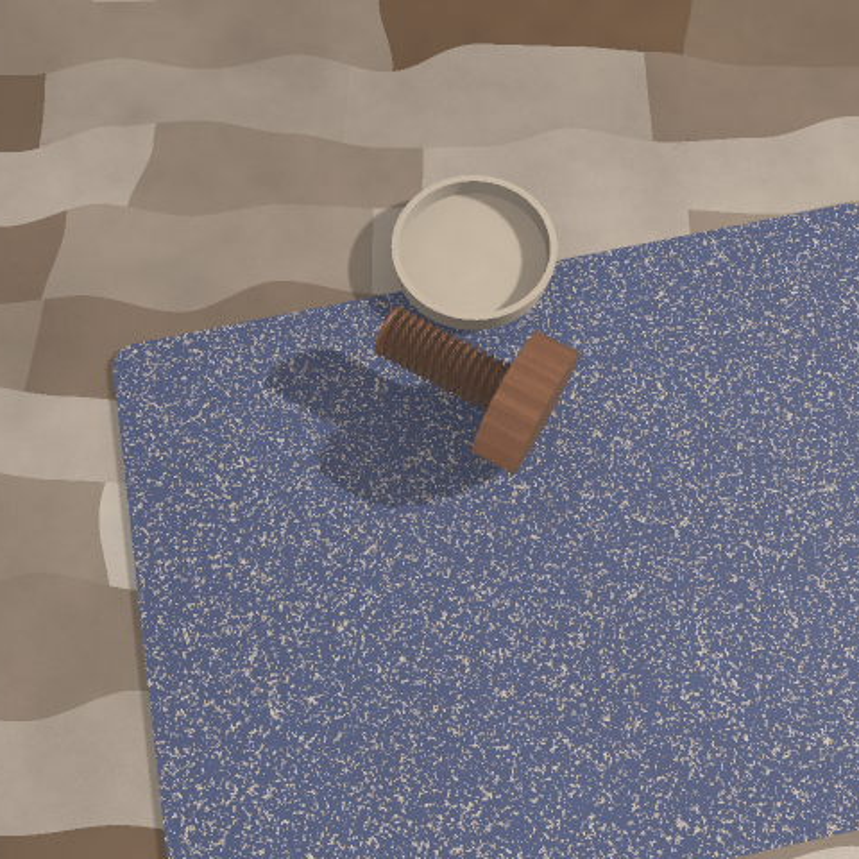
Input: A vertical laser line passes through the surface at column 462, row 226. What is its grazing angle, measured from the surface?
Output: 90°.
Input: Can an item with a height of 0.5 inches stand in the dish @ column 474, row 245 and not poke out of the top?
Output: No.
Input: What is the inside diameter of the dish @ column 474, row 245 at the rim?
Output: 2.3 inches.
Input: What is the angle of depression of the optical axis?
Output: 70°.
